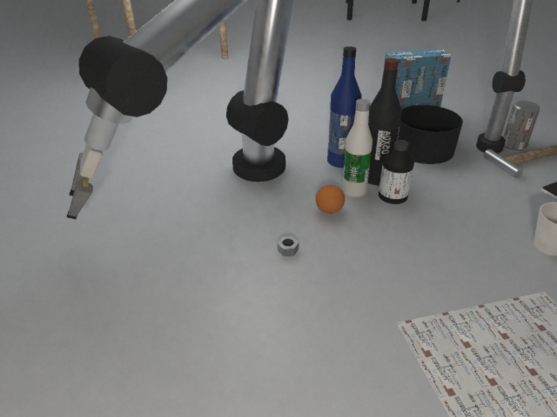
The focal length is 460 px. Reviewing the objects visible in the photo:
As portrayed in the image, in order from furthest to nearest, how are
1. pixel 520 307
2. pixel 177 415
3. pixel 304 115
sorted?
pixel 304 115 → pixel 520 307 → pixel 177 415

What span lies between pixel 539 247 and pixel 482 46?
138.5cm

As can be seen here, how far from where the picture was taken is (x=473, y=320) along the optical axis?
806 millimetres

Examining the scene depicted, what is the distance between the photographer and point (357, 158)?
3.447 feet

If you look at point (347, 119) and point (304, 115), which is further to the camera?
point (304, 115)

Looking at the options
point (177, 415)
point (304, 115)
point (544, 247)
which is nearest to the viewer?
point (177, 415)

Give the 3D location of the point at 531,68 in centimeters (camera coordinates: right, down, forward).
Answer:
(98.5, -54.8, 180.0)

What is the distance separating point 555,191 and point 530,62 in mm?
982

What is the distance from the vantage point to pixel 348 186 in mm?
1103

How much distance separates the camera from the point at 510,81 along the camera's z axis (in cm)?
115.2

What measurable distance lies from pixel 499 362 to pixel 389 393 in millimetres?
193

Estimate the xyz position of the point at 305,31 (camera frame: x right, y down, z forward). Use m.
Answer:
(0.129, -0.860, 2.245)

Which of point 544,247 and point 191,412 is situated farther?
point 544,247

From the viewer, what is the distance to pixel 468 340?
772mm

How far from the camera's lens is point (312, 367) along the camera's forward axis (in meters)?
0.73

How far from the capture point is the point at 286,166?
4.040 feet

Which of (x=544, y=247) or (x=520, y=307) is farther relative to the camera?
(x=544, y=247)

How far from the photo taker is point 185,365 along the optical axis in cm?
74.1

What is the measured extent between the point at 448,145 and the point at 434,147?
4.0cm

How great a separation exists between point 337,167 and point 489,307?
1.765 ft

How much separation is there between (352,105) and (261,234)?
0.39 metres

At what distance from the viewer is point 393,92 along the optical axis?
40.66 inches

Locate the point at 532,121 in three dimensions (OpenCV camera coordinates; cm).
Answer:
(67.4, -23.2, 122.8)
